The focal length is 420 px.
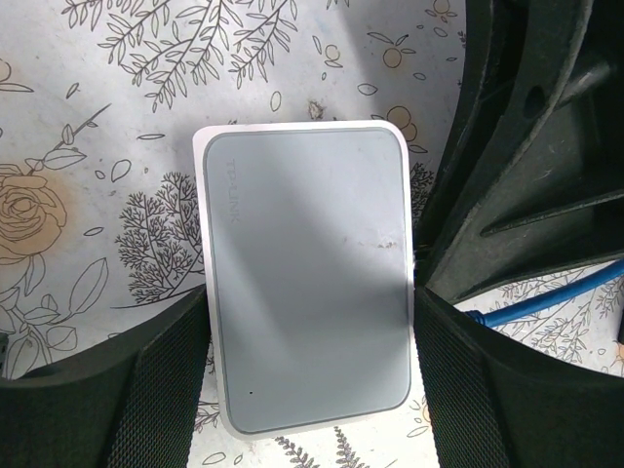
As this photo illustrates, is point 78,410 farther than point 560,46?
No

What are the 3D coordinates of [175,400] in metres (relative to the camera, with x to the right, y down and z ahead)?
(-0.035, 0.042, 0.107)

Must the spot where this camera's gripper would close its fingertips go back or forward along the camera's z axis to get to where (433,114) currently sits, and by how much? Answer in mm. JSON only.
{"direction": "forward", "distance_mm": 30}

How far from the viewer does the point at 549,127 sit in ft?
0.404

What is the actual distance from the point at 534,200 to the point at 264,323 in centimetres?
9.7

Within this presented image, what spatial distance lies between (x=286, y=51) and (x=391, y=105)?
4.8cm

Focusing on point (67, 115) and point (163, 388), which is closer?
point (163, 388)

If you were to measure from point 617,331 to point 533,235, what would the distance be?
0.467 feet

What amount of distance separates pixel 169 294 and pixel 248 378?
0.135 feet

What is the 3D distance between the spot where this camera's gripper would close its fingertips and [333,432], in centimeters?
6.9

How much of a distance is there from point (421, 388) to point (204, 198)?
0.428 feet

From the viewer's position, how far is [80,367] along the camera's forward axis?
78 mm

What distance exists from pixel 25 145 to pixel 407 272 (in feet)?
0.423

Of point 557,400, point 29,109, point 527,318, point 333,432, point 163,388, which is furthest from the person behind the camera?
point 527,318

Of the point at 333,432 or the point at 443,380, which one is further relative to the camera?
the point at 333,432

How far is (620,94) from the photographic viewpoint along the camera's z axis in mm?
112

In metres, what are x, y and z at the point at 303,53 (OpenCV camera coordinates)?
(-0.003, -0.068, 0.158)

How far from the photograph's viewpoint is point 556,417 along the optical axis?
0.059 metres

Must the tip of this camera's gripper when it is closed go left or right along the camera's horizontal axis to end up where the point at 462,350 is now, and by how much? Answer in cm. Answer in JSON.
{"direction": "right", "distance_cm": 3.4}

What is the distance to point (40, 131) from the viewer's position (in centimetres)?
13.3

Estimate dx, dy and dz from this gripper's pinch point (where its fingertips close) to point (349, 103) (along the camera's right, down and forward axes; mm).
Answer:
(14, -72, 17)

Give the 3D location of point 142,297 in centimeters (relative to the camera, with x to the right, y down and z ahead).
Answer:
(-5.9, 2.2, 14.6)

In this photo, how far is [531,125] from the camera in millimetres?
114

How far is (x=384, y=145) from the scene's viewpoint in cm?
13.8

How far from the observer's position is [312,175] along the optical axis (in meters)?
0.134

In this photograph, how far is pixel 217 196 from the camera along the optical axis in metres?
0.129

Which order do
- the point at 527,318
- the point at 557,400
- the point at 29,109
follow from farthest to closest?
the point at 527,318
the point at 29,109
the point at 557,400
